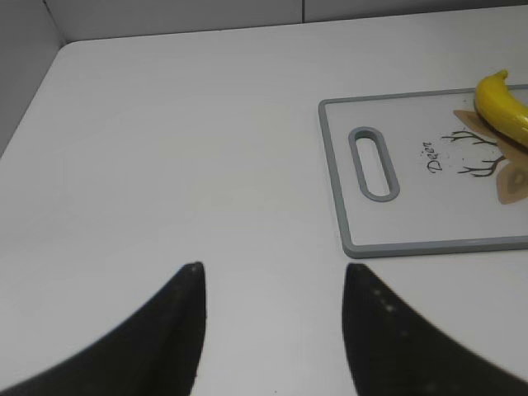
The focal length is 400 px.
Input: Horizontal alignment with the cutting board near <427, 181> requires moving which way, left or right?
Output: right
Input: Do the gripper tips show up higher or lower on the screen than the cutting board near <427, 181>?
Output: lower
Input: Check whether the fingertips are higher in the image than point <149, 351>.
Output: yes
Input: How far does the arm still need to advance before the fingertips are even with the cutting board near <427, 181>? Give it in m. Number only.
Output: 0.298
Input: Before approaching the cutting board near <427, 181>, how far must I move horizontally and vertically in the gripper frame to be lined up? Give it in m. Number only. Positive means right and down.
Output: (0.164, 0.072)
